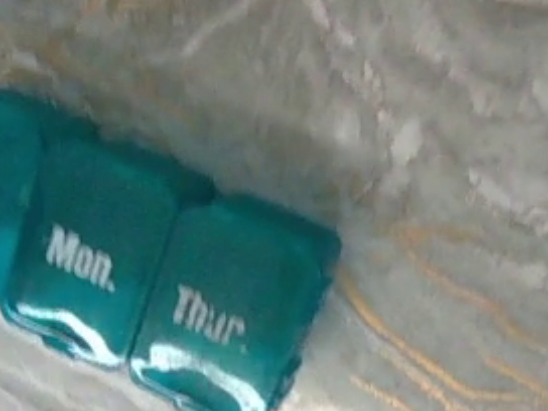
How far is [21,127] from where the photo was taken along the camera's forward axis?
0.155m

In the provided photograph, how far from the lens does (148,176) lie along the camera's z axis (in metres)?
0.150

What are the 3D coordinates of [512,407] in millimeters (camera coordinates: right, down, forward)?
(49, 42, 157)

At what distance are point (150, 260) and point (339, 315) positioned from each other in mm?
42

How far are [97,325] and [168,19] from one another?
0.208 feet

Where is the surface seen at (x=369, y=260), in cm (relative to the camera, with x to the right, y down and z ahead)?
(2.0, 1.1, 16.2)

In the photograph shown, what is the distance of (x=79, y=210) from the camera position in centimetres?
15.3

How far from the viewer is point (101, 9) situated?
171 mm

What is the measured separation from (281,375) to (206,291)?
0.070 feet

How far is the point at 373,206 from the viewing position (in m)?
0.159

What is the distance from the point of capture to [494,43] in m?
0.145

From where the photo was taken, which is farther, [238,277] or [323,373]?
[323,373]

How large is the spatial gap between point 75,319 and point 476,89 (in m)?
0.089

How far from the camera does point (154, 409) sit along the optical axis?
0.185 meters

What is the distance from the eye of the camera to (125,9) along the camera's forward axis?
0.169 m

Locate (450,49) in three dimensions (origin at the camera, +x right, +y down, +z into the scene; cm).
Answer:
(3.4, -3.0, 14.8)

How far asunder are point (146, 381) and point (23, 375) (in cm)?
5.3

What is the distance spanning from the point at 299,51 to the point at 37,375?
100mm

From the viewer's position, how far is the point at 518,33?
0.143 meters
